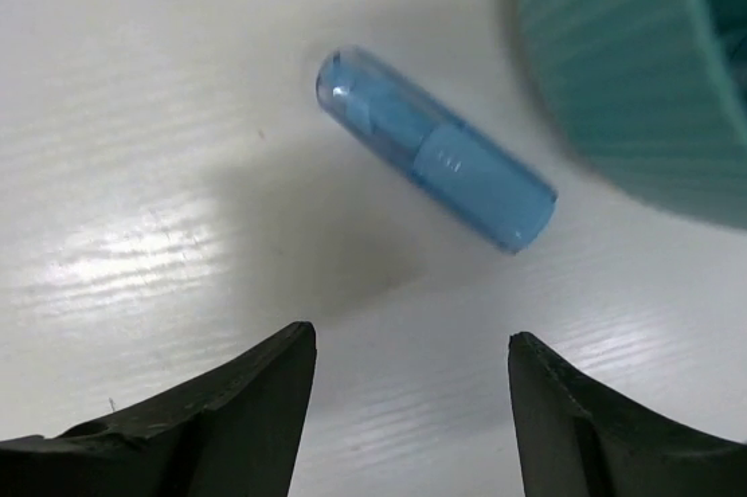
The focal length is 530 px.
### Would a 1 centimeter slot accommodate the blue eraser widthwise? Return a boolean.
False

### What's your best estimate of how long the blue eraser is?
Roughly 8.5 centimeters.

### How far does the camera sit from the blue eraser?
Roughly 16.3 centimeters.

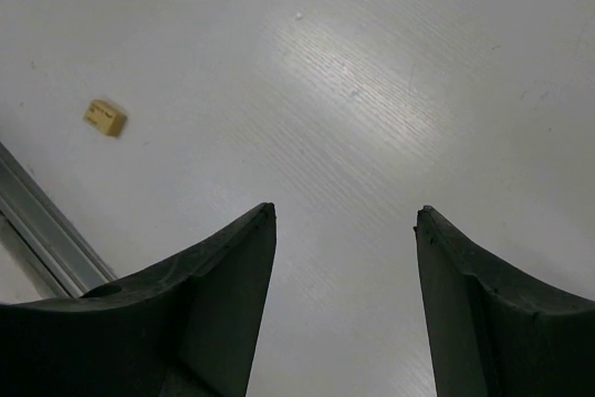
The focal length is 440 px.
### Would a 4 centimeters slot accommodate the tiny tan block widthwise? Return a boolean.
True

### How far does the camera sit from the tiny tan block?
Roughly 38.2 centimeters.

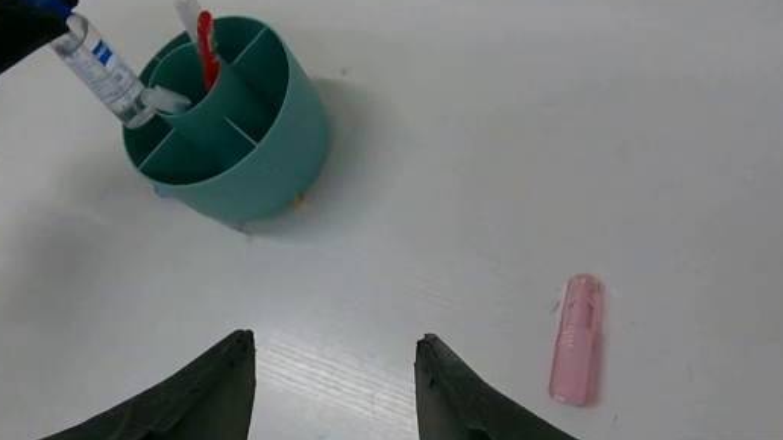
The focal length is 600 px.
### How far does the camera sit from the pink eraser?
Roughly 38.4 centimeters.

